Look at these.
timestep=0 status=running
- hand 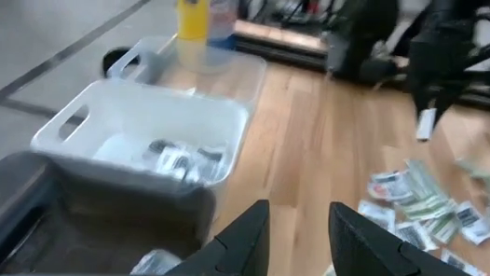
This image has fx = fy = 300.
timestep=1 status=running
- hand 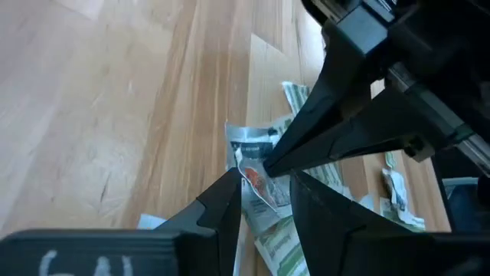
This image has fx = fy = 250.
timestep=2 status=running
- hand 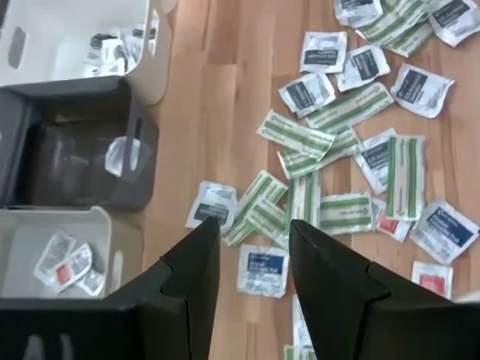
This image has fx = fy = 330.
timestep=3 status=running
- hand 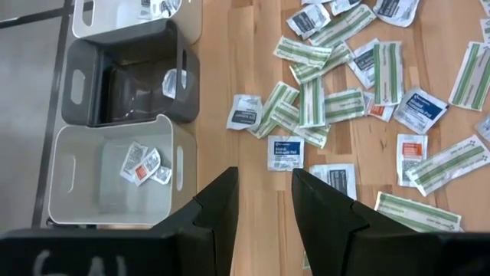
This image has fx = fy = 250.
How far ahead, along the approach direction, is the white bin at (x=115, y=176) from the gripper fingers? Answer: 0.267 m more.
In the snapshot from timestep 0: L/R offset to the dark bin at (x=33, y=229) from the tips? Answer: 0.257 m to the left, approximately.
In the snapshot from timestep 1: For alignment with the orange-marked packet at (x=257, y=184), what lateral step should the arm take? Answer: Looks like 0.005 m to the left.
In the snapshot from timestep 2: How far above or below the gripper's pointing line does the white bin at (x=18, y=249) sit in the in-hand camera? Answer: You need 0.157 m down.
